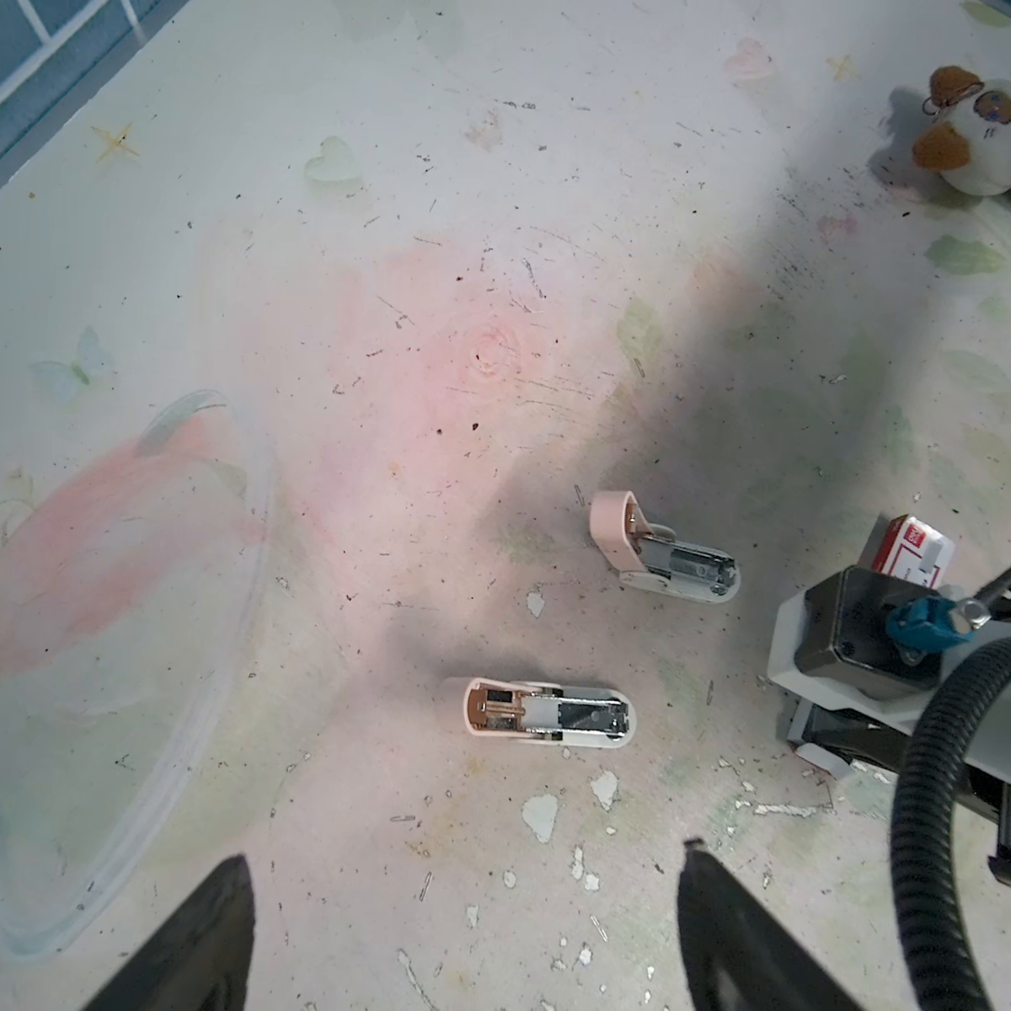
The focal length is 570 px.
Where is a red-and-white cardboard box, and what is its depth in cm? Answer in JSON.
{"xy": [913, 556], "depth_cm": 30.9}
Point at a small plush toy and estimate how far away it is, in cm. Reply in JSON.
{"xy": [992, 145], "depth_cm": 34.8}
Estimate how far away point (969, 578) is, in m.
0.322
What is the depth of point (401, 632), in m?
0.302
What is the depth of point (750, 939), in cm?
7.1
